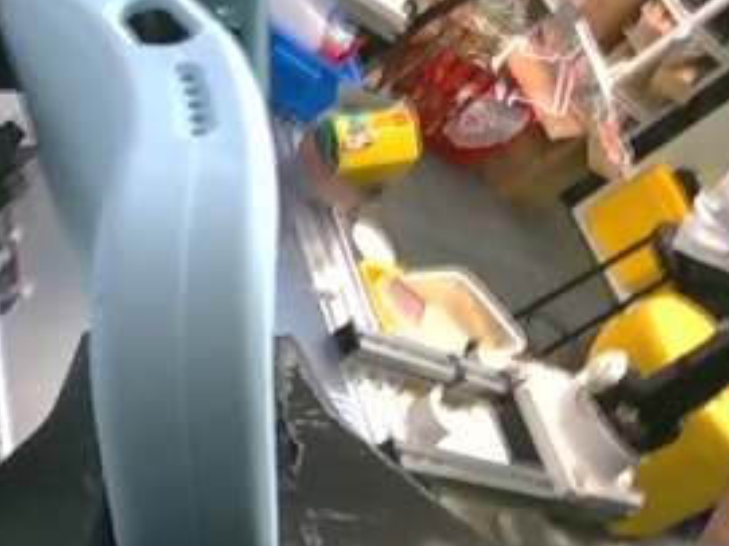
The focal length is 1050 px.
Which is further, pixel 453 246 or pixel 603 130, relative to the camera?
pixel 603 130

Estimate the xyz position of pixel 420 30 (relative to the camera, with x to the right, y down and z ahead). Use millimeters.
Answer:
(191, -846, 3684)

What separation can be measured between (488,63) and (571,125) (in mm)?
373

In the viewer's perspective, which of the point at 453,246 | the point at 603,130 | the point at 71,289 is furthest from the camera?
the point at 603,130

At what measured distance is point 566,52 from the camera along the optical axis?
3.995 m

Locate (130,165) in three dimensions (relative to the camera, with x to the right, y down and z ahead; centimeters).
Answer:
(-1.9, -0.9, 8.3)

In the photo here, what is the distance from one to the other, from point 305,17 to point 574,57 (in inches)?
118.07

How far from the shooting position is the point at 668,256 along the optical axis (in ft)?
8.783

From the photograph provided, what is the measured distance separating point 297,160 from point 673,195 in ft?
9.770

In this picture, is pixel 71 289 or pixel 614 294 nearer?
pixel 71 289

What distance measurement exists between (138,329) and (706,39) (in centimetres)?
433.5

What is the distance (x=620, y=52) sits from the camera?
164.02 inches

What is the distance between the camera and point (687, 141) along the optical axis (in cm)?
428.3

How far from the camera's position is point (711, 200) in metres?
2.666

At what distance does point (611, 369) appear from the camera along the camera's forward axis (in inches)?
47.27

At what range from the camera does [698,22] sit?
4.006 metres

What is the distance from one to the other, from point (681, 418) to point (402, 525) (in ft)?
3.822

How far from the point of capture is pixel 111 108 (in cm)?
8.9

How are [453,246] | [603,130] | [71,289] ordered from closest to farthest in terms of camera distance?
[71,289]
[453,246]
[603,130]

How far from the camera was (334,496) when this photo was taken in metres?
0.094

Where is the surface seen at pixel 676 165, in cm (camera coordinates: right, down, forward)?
(119.5, -42.4, 425.0)

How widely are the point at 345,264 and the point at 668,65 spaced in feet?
10.966
